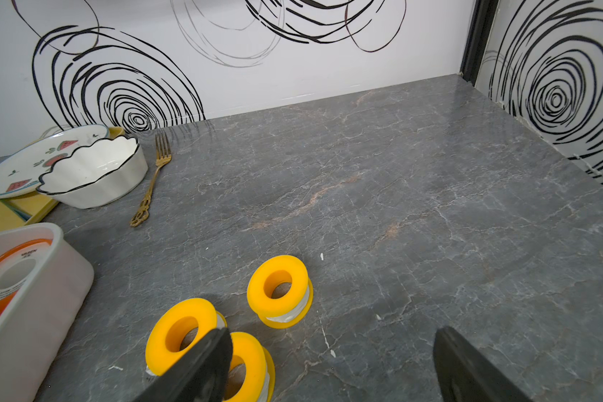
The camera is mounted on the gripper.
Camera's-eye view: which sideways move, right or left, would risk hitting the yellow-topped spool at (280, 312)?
left
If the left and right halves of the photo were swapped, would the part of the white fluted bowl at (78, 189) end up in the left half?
no
